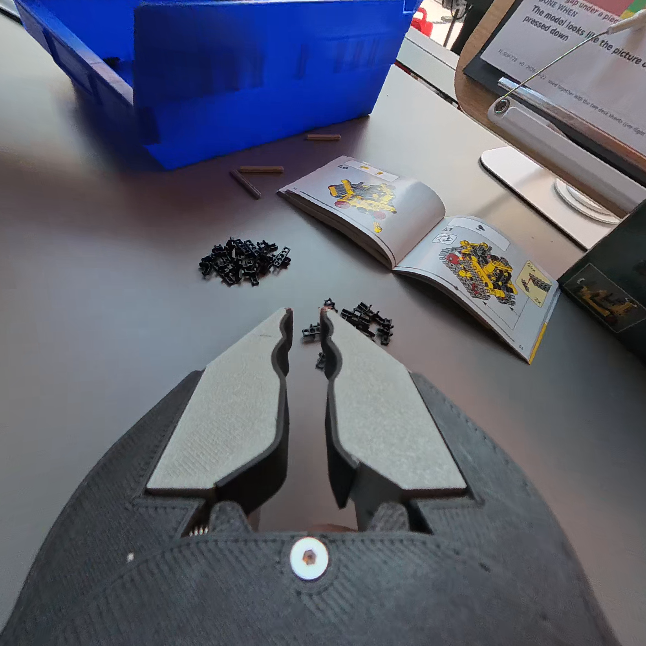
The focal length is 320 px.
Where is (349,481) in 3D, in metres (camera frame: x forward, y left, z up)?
(0.070, -0.006, -0.036)

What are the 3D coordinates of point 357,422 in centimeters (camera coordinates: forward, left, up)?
(7.8, -0.8, -2.5)

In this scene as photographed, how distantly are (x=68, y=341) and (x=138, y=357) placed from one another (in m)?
0.039

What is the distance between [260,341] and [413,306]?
15.7 centimetres

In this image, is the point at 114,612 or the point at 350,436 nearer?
the point at 114,612

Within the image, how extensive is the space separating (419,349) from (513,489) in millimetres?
155

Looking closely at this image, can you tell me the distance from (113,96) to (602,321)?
0.407 m

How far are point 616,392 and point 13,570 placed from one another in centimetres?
35.1

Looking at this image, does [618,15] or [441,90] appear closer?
[618,15]

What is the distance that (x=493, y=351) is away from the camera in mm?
229

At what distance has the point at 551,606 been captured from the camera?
47 millimetres

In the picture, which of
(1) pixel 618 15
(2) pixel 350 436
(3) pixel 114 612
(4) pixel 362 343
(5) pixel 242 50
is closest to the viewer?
(3) pixel 114 612

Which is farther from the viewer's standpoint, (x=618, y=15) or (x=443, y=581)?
(x=618, y=15)

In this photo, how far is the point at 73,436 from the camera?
0.464ft

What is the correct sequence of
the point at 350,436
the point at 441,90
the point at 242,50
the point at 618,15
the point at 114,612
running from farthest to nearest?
the point at 441,90 > the point at 618,15 > the point at 242,50 > the point at 350,436 > the point at 114,612

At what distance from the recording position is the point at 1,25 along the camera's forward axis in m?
0.341

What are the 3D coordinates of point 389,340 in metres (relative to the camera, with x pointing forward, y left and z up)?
(0.212, -0.044, -0.013)

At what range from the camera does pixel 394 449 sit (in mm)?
71

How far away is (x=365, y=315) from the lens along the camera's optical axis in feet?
0.723

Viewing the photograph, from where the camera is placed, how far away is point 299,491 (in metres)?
0.150

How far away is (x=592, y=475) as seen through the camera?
0.622 ft

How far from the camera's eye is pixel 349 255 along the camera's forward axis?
0.837 feet

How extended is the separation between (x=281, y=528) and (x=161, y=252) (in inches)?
7.35
